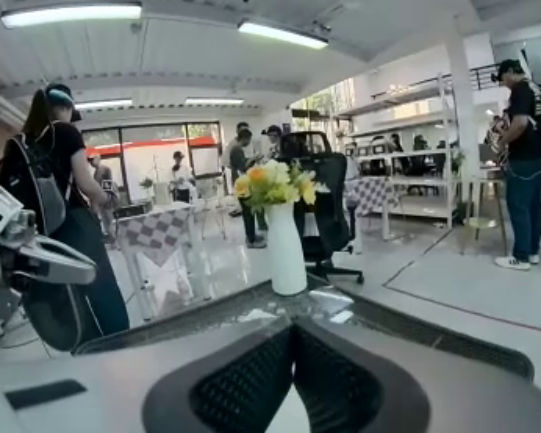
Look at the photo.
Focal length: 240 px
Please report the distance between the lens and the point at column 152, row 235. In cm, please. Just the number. 163.3
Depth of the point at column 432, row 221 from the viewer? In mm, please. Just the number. 2958
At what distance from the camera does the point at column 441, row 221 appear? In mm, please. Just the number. 2849
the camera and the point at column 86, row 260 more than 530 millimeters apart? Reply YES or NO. NO
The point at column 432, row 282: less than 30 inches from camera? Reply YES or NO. NO
